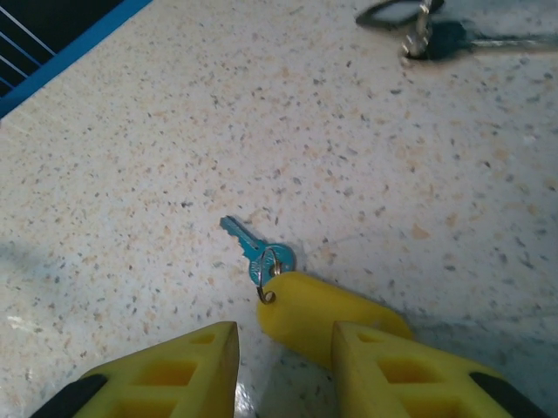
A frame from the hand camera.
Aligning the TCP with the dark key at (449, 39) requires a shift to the right.
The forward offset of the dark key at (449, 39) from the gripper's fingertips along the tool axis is 0.080 meters.
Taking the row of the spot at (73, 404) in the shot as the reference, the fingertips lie above it.
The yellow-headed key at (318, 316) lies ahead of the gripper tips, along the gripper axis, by 0.009 meters.
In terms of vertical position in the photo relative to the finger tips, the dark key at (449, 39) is further up.
